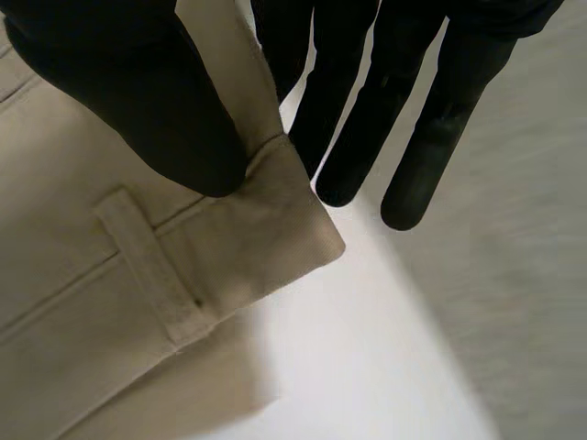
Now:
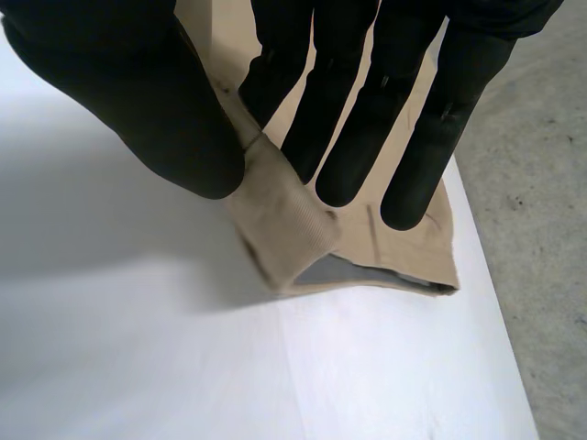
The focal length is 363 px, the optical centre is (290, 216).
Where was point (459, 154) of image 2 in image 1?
hidden
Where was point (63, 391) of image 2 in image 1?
out of view
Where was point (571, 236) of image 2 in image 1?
[435, 232]
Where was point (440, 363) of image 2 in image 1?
[324, 402]
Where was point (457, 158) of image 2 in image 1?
hidden
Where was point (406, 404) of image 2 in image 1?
out of view
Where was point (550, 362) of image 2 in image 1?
[454, 351]
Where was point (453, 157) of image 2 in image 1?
hidden
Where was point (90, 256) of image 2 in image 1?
out of view
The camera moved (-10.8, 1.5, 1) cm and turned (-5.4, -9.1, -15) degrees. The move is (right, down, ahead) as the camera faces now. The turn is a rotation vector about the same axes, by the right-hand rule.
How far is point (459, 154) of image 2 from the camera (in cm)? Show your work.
In image 1: hidden, so can't triangulate
Estimated depth ~ 65.4 cm
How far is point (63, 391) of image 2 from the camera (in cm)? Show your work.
In image 1: out of view, so can't triangulate
Estimated depth ~ 13.2 cm
